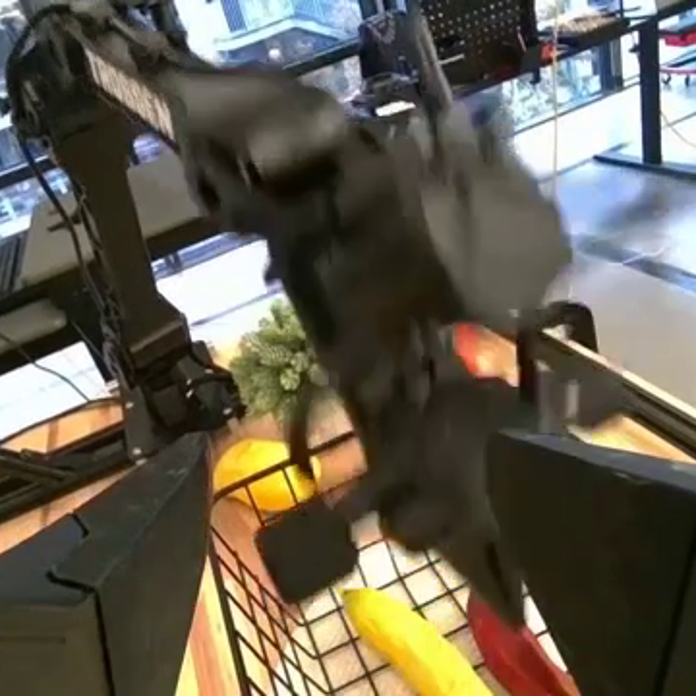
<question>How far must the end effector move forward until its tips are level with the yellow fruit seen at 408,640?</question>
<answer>Approx. 19.9 cm</answer>
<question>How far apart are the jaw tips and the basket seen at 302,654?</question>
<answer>Approx. 37.6 cm</answer>
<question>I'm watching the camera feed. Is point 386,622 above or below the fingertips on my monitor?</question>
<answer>Below</answer>
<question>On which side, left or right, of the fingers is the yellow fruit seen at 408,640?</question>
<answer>Right</answer>
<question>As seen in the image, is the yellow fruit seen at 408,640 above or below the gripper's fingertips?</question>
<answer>Below</answer>
